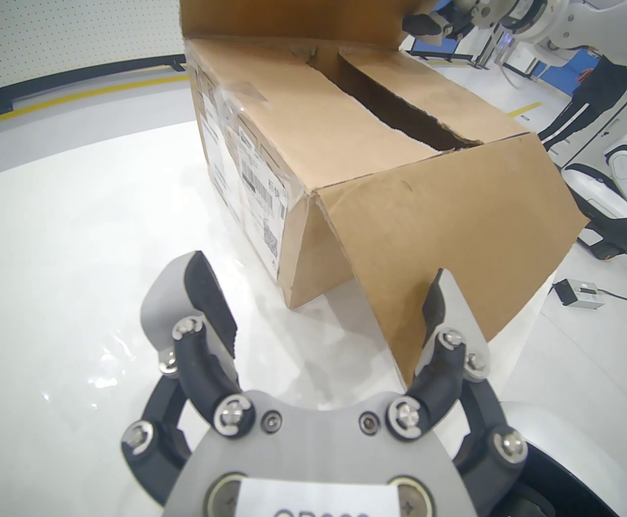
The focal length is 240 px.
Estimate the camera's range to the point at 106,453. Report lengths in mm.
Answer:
Looks like 159 millimeters.
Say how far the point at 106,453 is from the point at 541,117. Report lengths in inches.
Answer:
approx 200.8 inches
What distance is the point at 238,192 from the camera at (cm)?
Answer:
Close to 23.4 centimeters.
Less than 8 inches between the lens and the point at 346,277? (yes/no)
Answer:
No
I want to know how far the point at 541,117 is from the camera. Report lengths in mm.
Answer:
The point at 541,117 sits about 3165 millimeters away.
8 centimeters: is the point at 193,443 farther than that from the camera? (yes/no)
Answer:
Yes
